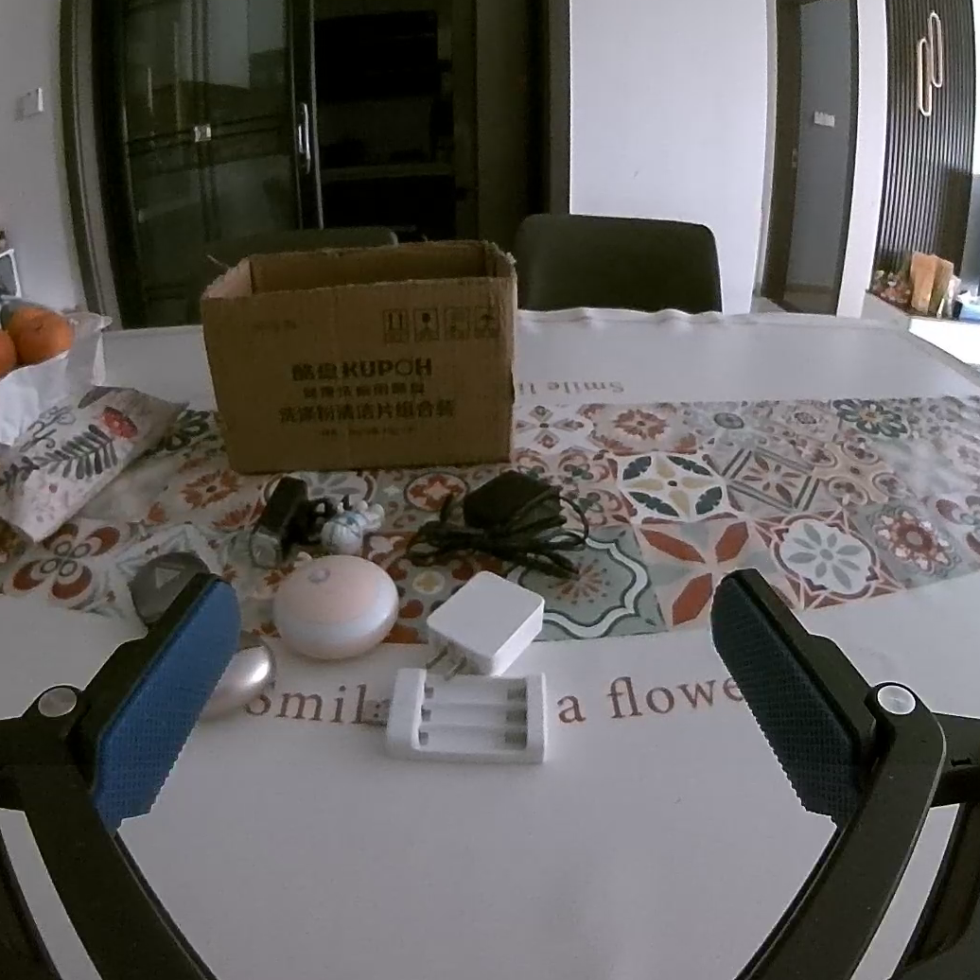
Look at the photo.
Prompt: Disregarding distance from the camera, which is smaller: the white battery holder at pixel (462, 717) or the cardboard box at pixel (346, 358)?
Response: the white battery holder

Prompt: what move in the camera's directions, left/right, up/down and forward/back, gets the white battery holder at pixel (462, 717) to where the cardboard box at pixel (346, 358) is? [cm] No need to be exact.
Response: 8 cm left, 18 cm up, 15 cm forward

